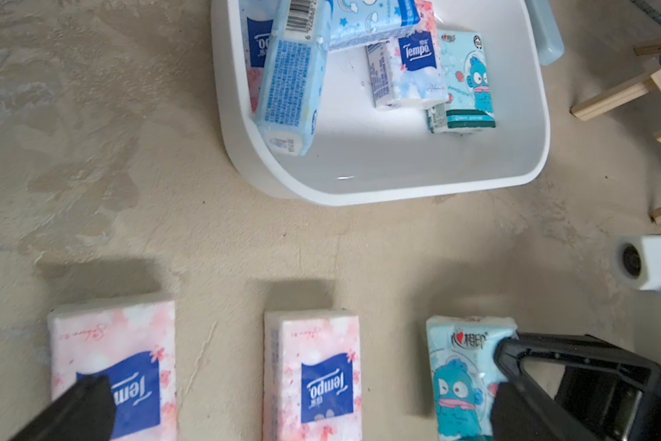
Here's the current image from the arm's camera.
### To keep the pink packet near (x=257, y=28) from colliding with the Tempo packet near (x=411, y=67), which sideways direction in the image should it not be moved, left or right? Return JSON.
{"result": "right"}

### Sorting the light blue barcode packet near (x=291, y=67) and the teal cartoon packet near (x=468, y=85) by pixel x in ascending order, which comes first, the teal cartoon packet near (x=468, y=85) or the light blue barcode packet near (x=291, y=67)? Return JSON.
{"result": "the light blue barcode packet"}

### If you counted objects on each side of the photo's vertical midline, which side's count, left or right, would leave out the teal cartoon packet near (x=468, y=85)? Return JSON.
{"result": "left"}

